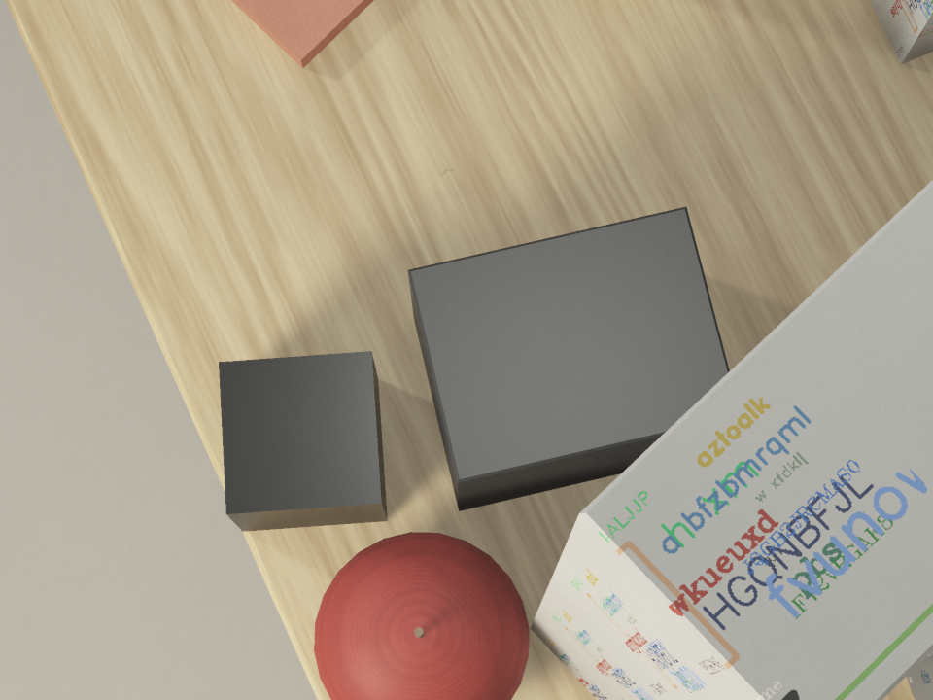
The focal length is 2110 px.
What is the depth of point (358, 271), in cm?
67.8
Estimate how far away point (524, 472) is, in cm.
60.6
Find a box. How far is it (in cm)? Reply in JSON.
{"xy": [565, 353], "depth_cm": 60.3}
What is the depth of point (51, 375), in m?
1.357
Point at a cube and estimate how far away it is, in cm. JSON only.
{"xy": [302, 441], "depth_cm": 62.1}
